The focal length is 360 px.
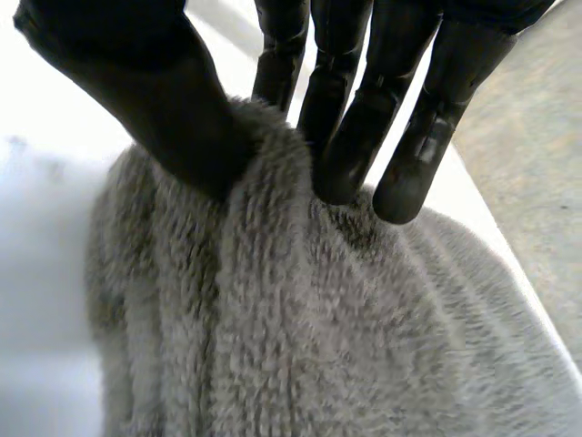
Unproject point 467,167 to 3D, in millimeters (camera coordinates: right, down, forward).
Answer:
(365, -98, 723)

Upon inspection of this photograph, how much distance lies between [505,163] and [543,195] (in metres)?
0.095

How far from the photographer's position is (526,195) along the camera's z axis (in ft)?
2.057

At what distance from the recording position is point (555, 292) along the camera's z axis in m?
0.554

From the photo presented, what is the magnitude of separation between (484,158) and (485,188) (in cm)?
6.3

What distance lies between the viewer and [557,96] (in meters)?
0.634

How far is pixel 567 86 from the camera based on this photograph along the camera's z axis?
2.060ft

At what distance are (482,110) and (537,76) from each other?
0.107 meters

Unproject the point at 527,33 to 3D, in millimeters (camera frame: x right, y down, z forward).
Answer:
(482, -366, 712)

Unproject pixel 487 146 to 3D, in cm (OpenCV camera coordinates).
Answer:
(39.7, -13.7, 70.5)

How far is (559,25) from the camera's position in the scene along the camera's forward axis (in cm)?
67.1

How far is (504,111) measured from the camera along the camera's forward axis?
27.58 inches

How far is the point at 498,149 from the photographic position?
0.688 metres

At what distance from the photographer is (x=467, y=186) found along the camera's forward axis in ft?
2.177

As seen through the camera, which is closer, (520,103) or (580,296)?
(580,296)

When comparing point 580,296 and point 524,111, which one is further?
point 524,111

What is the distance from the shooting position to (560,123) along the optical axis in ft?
2.027

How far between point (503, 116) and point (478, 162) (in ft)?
0.331

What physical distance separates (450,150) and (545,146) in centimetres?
16.1

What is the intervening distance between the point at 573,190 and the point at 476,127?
22.8cm
